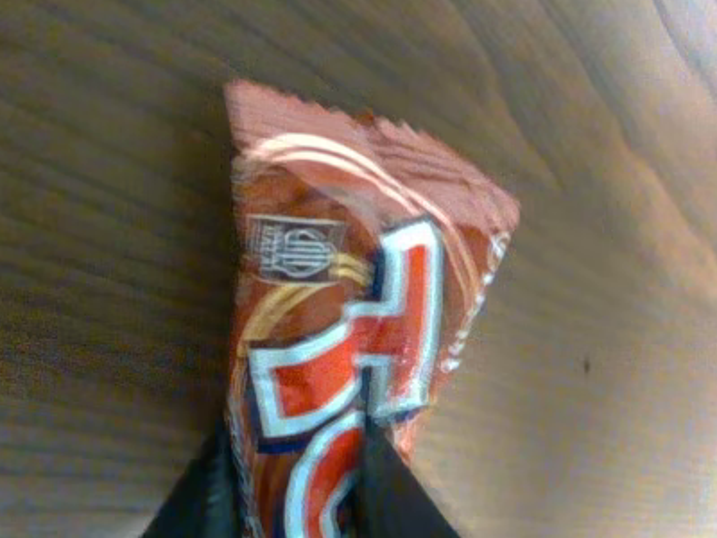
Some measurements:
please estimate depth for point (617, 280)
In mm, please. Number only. 164
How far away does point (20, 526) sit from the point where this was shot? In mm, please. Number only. 77
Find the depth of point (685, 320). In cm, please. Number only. 19.8
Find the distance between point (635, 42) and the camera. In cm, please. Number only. 13.8
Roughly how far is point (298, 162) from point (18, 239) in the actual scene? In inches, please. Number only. 1.4
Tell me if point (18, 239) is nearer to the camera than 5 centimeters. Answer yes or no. no
